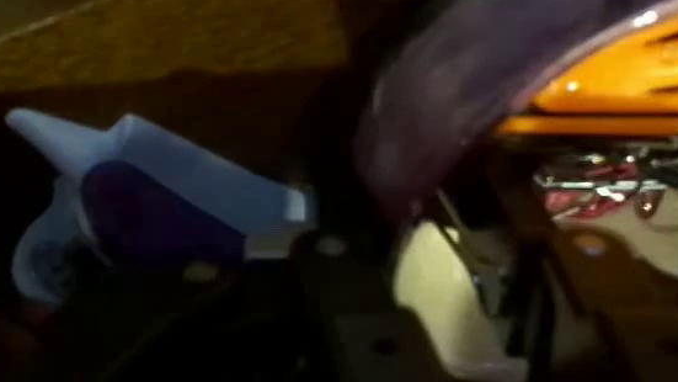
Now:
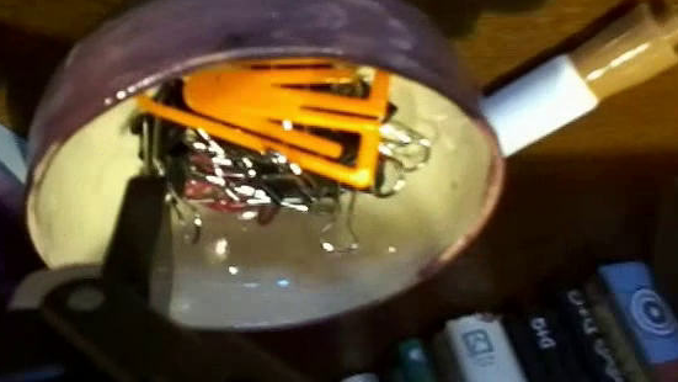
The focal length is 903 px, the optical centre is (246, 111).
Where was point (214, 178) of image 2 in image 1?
[581, 182]
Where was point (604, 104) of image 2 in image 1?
out of view
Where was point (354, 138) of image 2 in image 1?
out of view
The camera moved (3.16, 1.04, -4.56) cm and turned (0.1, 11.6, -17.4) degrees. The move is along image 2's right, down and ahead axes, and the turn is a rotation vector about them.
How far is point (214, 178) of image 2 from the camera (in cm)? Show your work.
Same point in image 1: (581, 182)
Lens distortion: small
With the camera's turn undone = (581, 182) rotated by (-0.1, -11.6, 17.4) degrees = (353, 246)
Parallax in x = 353 - 214 = 139 px
Pixels from centre = 353 - 246 = 107 px
Depth = (focal length × move right - pixels from centre × move ahead) / parallax = (903 × 3.16 - 107 × (-4.56)) / 139 = (2853.48 - (-487.92)) / 139 = 3341.4 / 139 = 24.0 cm
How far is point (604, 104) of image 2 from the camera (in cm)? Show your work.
Same point in image 1: out of view, so can't triangulate
Estimated depth ≈ 26.6 cm
